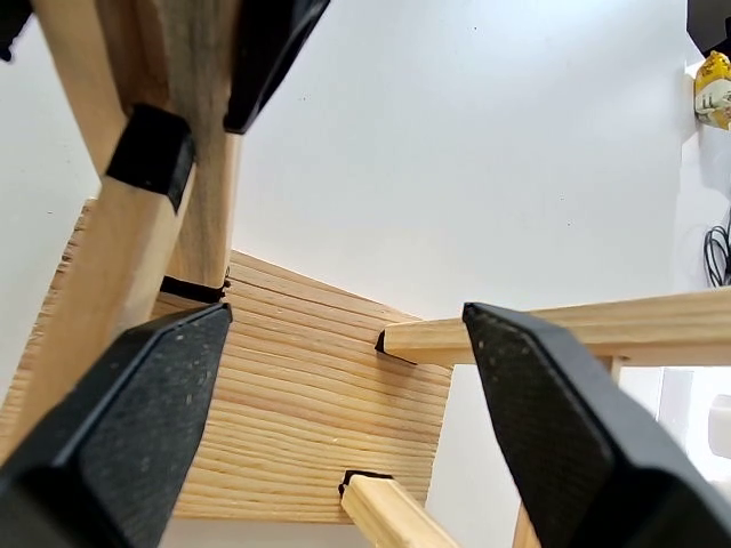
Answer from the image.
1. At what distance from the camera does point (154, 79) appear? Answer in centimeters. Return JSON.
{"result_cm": 7.2}
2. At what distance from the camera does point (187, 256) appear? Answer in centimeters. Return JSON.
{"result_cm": 13.1}
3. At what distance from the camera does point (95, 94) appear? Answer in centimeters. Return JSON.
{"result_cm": 7.0}
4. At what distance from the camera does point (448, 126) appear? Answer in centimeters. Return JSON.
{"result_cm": 26.7}
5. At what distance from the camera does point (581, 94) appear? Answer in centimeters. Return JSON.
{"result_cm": 33.9}
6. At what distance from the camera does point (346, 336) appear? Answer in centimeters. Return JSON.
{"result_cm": 19.9}
